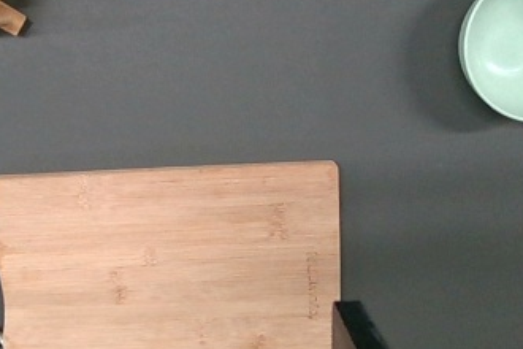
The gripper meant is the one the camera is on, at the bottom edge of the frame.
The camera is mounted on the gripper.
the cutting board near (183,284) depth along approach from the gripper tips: 0.42 meters
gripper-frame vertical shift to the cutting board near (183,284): 0.14 meters down
